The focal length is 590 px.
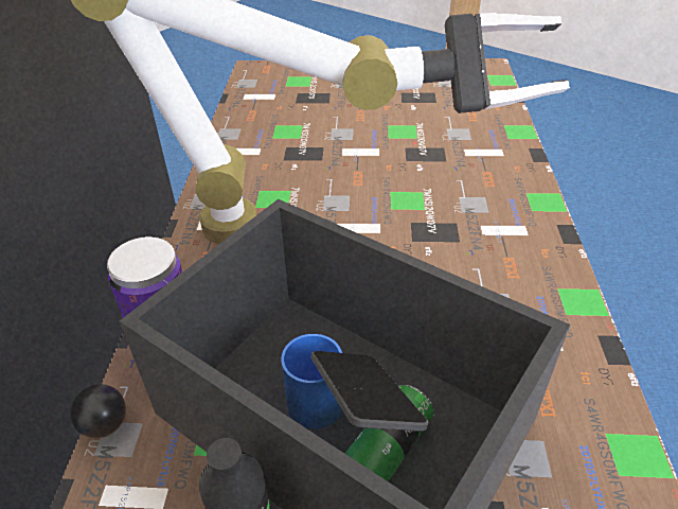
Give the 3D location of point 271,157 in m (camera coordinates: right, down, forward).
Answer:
(-0.133, -0.191, 1.154)

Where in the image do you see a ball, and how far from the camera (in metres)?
[97, 410], 0.657 metres

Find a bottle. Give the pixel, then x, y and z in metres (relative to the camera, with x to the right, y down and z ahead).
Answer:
(232, 478), at (-0.093, 0.195, 0.508)

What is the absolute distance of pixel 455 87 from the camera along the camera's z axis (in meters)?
0.800

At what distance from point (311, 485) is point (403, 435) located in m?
0.139

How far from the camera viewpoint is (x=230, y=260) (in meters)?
0.704

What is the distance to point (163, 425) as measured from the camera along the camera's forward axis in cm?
70.5

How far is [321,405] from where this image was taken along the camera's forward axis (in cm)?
66.8

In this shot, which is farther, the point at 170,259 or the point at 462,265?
the point at 462,265

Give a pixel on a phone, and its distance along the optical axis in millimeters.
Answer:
[368,392], 564 millimeters

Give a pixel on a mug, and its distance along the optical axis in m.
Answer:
(308, 395), 0.652 m

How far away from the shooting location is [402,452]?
0.634 meters

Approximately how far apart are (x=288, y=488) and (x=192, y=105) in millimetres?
528

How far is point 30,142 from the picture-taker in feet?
3.363

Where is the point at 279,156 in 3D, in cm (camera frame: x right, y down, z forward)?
(-11.8, -19.3, 115.6)

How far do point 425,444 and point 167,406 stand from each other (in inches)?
11.82

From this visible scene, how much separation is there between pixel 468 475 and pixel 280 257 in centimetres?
40.7

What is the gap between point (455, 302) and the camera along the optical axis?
2.151ft

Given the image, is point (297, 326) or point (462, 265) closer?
point (297, 326)

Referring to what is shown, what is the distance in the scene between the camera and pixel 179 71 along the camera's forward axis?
2.629 feet

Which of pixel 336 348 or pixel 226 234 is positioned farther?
pixel 226 234
